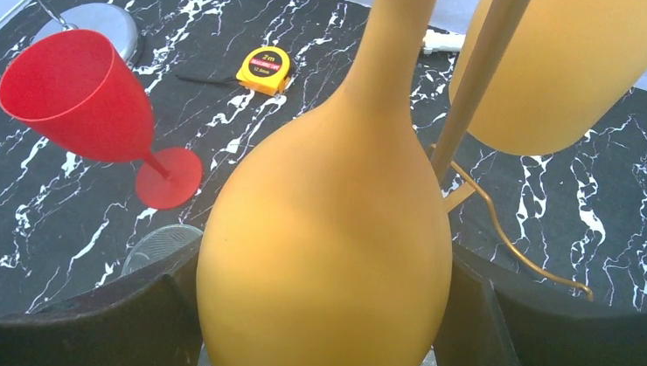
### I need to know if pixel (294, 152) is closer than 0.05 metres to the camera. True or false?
False.

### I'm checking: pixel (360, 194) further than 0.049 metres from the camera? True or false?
True.

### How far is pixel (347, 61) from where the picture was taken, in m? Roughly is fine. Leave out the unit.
0.46

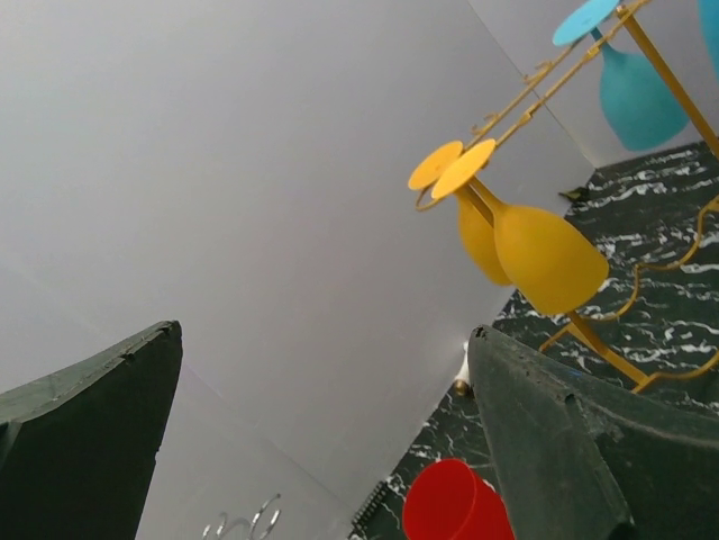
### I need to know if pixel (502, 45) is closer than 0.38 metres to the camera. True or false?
False.

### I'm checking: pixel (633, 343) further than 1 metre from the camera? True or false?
False.

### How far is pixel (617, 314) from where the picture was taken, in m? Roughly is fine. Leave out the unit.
0.68

